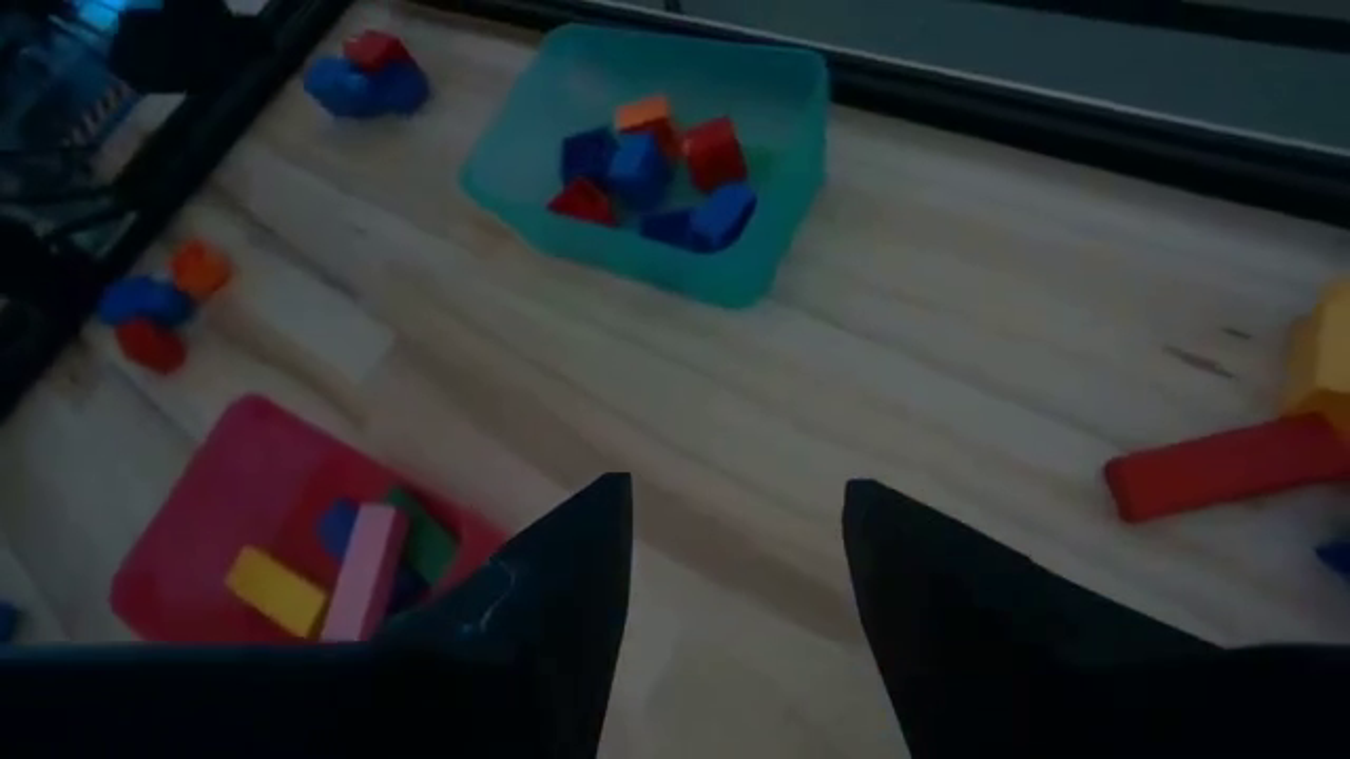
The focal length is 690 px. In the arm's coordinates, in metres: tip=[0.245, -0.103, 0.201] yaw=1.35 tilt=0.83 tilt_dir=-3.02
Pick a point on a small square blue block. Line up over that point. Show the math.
Small square blue block: at (587, 148)
Where the gripper would land: (877, 615)
Error right in the image: about -0.140 m
Error up in the image: about 0.272 m
Image right, in the arm's axes = (cos(yaw), sin(yaw)) = (cos(1.35), sin(1.35)) = (0.219, 0.976)
Image up, in the arm's axes = (-sin(yaw), cos(yaw)) = (-0.976, 0.219)
Move = error right * image right + error up * image up = -0.140 * (0.219, 0.976) + 0.272 * (-0.976, 0.219) = (-0.296, -0.077) m
Target = tip + move = (0.245, -0.103) + (-0.296, -0.077) = (-0.051, -0.180) m
Length of the move = sqrt((-0.296)^2 + (-0.077)^2) = 0.306 m
Already lined up (within 0.02 m)? 0.306 >= 0.02, so no
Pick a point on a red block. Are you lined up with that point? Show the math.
Red block: at (1249, 462)
Where the gripper would land: (877, 615)
Error right in the image: about 0.146 m
Error up in the image: about 0.051 m
Image right, in the arm's axes = (cos(yaw), sin(yaw)) = (cos(1.35), sin(1.35)) = (0.219, 0.976)
Image up, in the arm's axes = (-sin(yaw), cos(yaw)) = (-0.976, 0.219)
Move = error right * image right + error up * image up = 0.146 * (0.219, 0.976) + 0.051 * (-0.976, 0.219) = (-0.018, 0.154) m
Target = tip + move = (0.245, -0.103) + (-0.018, 0.154) = (0.227, 0.051) m
Length of the move = sqrt((-0.018)^2 + 0.154^2) = 0.155 m
Lined up (within 0.02 m)? 0.155 >= 0.02, so no
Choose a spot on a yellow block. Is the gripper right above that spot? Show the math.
Yellow block: at (264, 582)
Where the gripper would land: (877, 615)
Error right in the image: about -0.327 m
Error up in the image: about 0.022 m
Image right, in the arm's axes = (cos(yaw), sin(yaw)) = (cos(1.35), sin(1.35)) = (0.219, 0.976)
Image up, in the arm's axes = (-sin(yaw), cos(yaw)) = (-0.976, 0.219)
Move = error right * image right + error up * image up = -0.327 * (0.219, 0.976) + 0.022 * (-0.976, 0.219) = (-0.093, -0.314) m
Target = tip + move = (0.245, -0.103) + (-0.093, -0.314) = (0.152, -0.417) m
Length of the move = sqrt((-0.093)^2 + (-0.314)^2) = 0.327 m
Lined up (within 0.02 m)? 0.327 >= 0.02, so no
